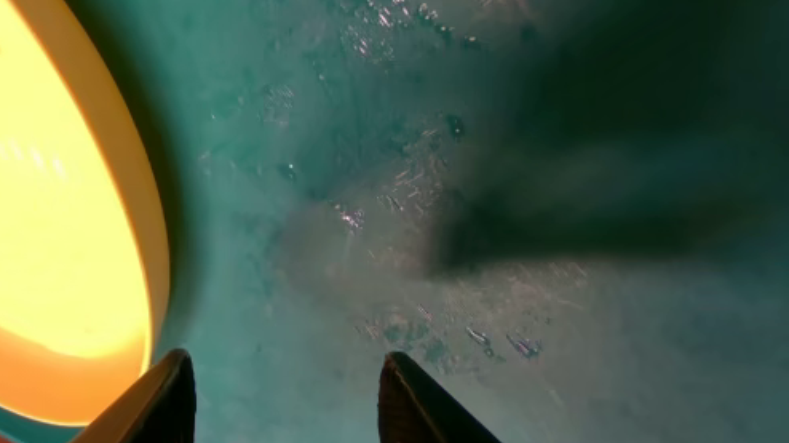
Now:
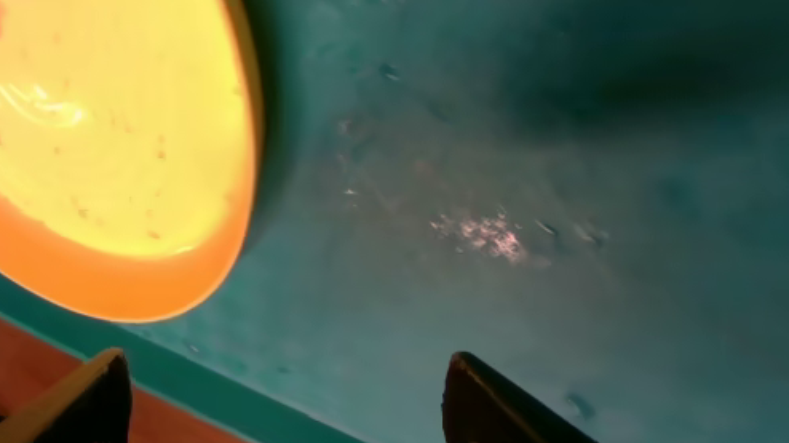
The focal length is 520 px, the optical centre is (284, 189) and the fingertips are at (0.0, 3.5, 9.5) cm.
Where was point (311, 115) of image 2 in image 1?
[216, 212]
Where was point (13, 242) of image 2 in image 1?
out of view
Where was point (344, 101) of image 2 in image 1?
[246, 195]
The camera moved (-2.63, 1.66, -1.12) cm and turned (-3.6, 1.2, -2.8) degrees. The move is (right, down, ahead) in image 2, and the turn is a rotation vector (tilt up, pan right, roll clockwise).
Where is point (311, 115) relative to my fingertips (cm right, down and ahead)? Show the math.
In image 1: (216, 212)
Lens distortion: small
With the camera's turn undone = (216, 212) rotated by (3.6, -1.2, 2.8) degrees = (205, 176)
Parallax in x = 205 − 311 = -106 px
Pixels from centre = 205 − 284 = -79 px
Depth = (focal length × move right − pixels from centre × move ahead) / parallax = (520 × (-2.63) − (-79) × (-1.12)) / (-106) = (-1367.6 − 88.48) / (-106) = -1456.08 / (-106) = 13.7 cm
Right of the camera = (x − centre x) × depth / focal length = (311 − 284) × 13.7 / 520 = 0.7 cm
Down from the camera = (y − centre y) × depth / focal length = (115 − 189) × 13.7 / 520 = -1.9 cm
Offset = (right, down, depth) − fingertips = (0.7, -1.9, 13.7) − (0.0, 3.5, 9.5) = (0.7, -5.4, 4.2) cm
Between the fingers? no
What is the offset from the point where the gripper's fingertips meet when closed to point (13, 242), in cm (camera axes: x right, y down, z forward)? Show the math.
In image 1: out of view, so can't triangulate
Estimated depth ≈ 22.0 cm
Right of the camera = (x − centre x) × depth / focal length = (13 − 284) × 22.0 / 520 = -11.5 cm
Down from the camera = (y − centre y) × depth / focal length = (242 − 189) × 22.0 / 520 = 2.2 cm
Offset = (right, down, depth) − fingertips = (-11.5, 2.2, 22.0) − (0.0, 3.5, 9.5) = (-11.5, -1.3, 12.5) cm
Between the fingers? no
